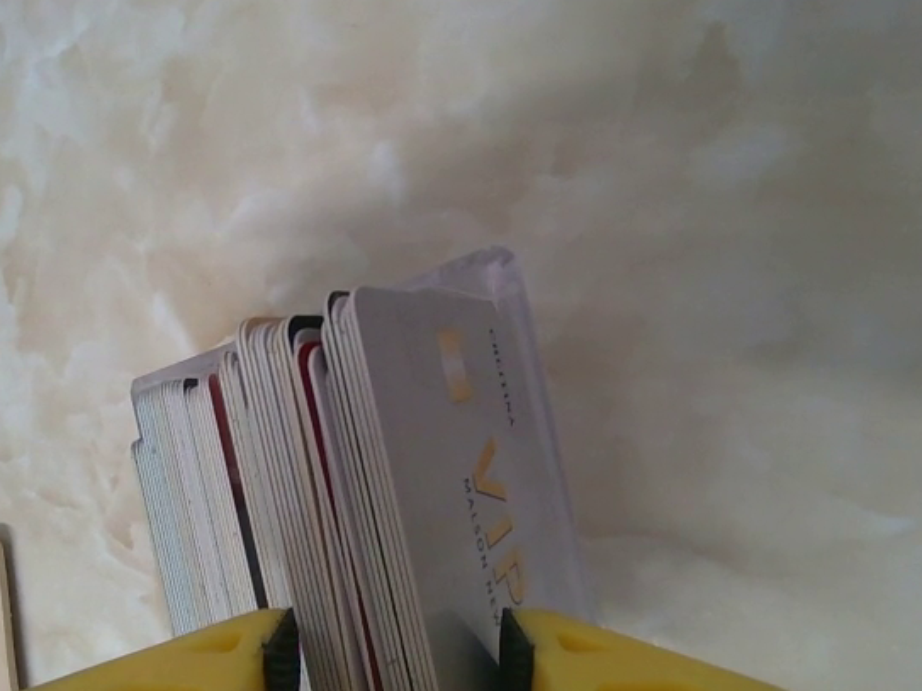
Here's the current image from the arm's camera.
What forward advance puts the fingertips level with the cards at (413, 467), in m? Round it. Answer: 0.02 meters forward.
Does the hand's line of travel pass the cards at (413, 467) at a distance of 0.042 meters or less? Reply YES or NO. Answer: YES.
